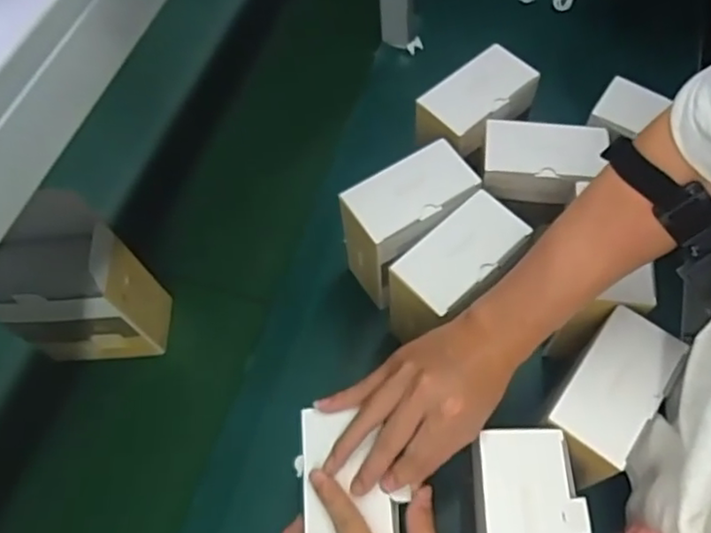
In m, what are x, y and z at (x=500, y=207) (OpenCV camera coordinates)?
(0.134, -0.055, 0.566)

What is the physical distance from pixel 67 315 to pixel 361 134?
43.9 cm

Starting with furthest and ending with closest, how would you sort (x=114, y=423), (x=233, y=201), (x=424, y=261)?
(x=233, y=201) > (x=114, y=423) > (x=424, y=261)

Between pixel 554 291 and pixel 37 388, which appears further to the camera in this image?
pixel 37 388

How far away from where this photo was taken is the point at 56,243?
1.918 feet

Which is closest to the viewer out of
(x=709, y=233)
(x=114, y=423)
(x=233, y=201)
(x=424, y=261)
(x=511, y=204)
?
(x=709, y=233)

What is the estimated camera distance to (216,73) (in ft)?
2.77

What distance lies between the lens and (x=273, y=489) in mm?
676

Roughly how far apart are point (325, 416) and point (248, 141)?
0.45 meters

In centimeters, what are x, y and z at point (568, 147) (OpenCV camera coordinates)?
(21.3, -12.0, 60.4)

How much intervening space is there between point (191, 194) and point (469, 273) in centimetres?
40.9

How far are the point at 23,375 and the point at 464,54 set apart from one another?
0.67m

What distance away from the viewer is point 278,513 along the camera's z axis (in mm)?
670

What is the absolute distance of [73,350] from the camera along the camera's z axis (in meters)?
0.68

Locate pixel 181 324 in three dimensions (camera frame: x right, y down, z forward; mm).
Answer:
(-190, 63, 719)

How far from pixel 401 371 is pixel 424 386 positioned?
0.085 feet

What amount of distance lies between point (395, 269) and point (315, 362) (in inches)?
8.10

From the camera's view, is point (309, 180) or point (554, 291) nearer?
point (554, 291)

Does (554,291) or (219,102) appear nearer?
(554,291)

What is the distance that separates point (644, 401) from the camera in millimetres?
483

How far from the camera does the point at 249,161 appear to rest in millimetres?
822

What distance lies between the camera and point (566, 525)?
0.45 metres

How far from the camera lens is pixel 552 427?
48.1 cm
